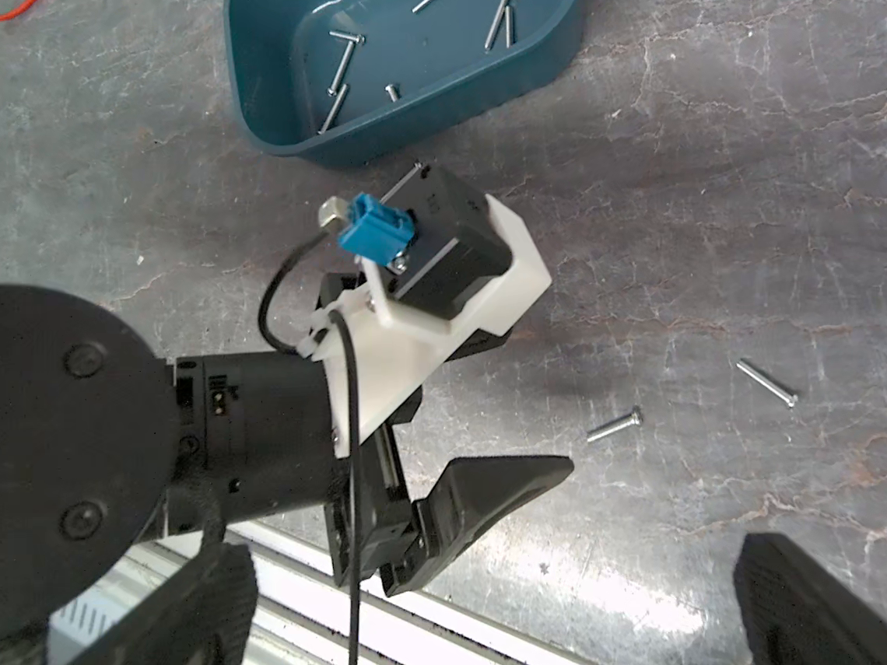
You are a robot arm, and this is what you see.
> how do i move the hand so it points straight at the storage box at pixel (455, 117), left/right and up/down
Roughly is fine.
left: 30 millimetres; up: 25 millimetres
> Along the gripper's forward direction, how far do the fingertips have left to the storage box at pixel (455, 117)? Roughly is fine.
300 millimetres
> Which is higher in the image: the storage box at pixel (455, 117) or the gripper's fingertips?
the storage box at pixel (455, 117)
